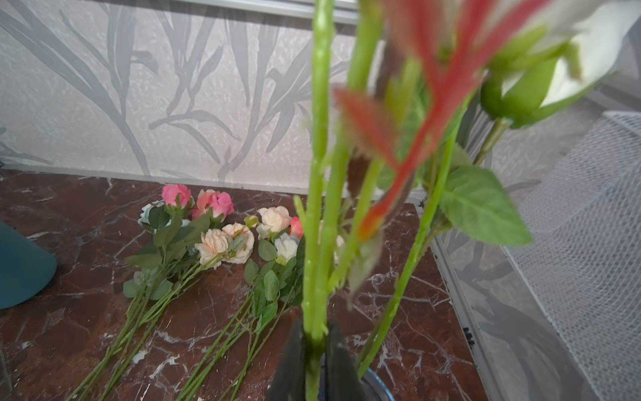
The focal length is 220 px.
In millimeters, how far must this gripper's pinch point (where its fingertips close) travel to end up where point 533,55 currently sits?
145

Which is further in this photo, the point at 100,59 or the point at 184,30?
the point at 100,59

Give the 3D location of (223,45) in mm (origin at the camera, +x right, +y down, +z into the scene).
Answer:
(-169, -279, 429)

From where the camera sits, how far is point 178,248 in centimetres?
42.6

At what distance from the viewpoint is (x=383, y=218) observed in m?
0.06

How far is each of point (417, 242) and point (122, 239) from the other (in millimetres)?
589

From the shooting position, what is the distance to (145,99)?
499 mm

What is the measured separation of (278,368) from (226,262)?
17.41 inches

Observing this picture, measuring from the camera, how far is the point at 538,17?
0.09m

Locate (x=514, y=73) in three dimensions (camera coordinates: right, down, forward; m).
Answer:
(0.097, -0.058, 0.108)

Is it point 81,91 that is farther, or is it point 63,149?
point 63,149

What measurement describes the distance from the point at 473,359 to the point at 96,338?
2.117 ft

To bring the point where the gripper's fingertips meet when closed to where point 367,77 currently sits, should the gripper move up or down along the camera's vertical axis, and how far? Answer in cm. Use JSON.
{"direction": "up", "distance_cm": 7.4}

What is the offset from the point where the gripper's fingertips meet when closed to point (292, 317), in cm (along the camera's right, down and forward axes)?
(-3.4, 14.7, 31.9)

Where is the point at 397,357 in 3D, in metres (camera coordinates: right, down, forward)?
(0.148, 0.250, 0.388)

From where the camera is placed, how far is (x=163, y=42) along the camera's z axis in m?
0.43

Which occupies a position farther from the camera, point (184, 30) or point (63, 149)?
point (63, 149)

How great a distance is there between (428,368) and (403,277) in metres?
0.36

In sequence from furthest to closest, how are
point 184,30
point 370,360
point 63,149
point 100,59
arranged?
point 63,149 → point 100,59 → point 184,30 → point 370,360

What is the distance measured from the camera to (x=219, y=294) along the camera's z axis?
0.43 metres

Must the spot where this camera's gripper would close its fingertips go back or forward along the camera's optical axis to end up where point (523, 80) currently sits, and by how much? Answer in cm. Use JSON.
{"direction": "forward", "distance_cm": 1.9}

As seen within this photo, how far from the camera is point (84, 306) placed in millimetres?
394

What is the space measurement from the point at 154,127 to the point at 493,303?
832mm

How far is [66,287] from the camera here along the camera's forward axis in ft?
1.35

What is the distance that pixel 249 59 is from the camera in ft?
1.46

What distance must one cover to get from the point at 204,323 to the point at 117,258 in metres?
0.23

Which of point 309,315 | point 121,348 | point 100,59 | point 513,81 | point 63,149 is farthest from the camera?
point 63,149
